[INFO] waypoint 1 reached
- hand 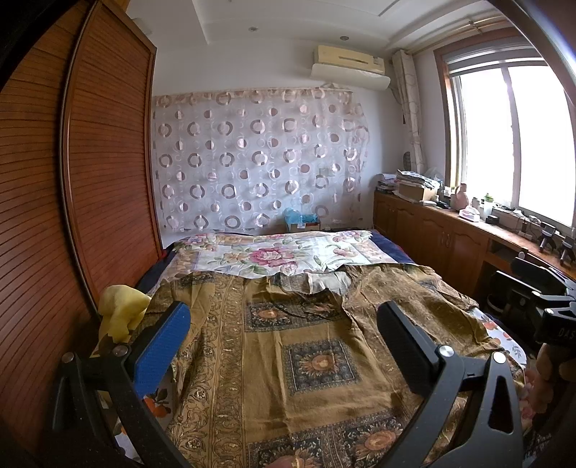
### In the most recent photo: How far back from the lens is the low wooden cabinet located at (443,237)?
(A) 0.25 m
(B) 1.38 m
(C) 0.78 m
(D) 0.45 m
(B) 1.38 m

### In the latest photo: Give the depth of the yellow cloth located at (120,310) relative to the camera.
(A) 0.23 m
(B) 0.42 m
(B) 0.42 m

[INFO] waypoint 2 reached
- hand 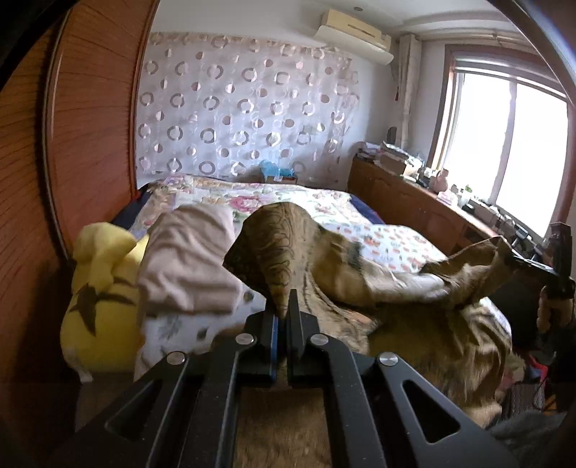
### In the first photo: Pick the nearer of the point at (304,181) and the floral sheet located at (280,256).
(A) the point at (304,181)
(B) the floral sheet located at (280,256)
(B) the floral sheet located at (280,256)

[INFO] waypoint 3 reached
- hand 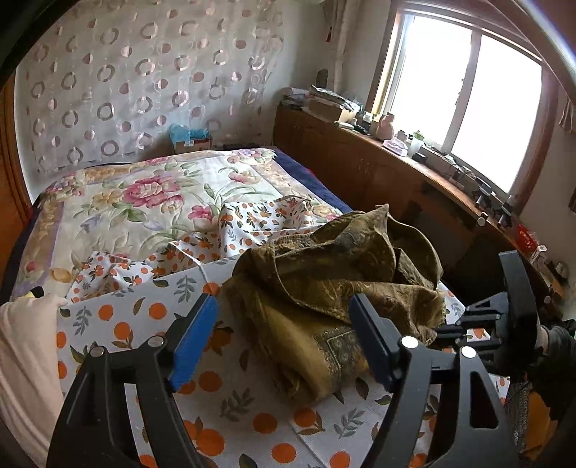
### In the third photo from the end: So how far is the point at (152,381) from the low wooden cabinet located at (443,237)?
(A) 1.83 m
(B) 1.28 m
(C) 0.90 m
(A) 1.83 m

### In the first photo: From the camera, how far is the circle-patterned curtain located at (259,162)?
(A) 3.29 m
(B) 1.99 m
(B) 1.99 m

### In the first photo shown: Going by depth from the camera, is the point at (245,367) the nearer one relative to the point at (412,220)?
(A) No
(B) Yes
(B) Yes

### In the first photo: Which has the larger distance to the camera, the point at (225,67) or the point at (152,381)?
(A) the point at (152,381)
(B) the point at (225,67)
(B) the point at (225,67)

